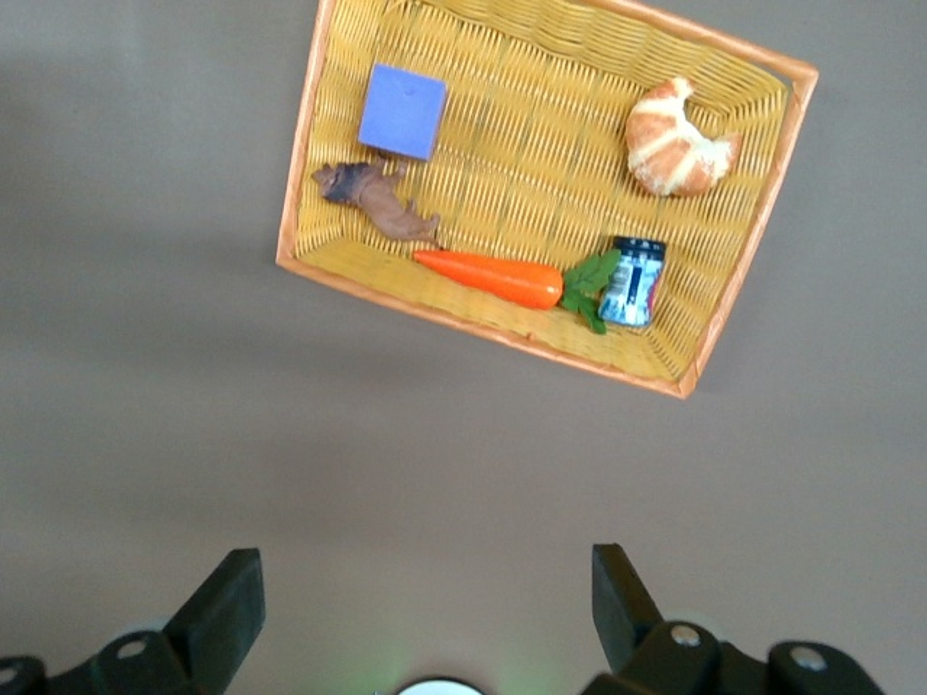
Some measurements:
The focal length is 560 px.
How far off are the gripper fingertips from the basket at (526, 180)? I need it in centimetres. 42.1
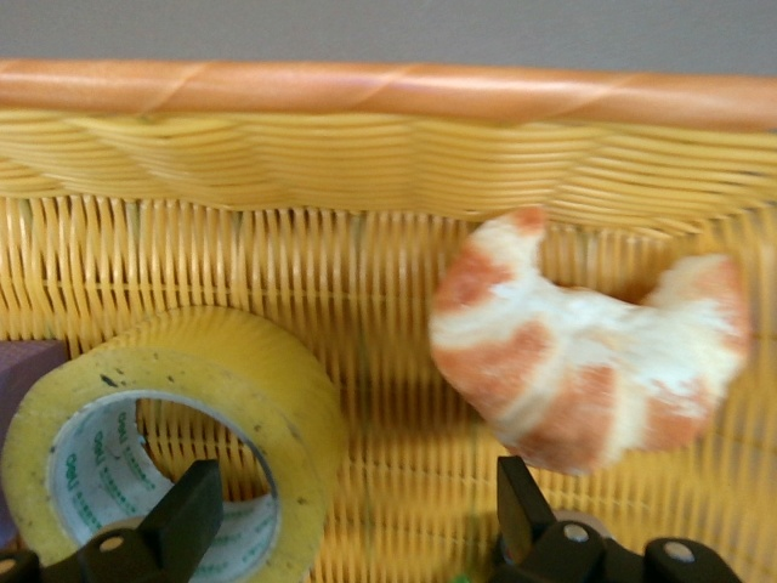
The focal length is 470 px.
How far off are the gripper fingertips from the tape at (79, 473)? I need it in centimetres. 10.9
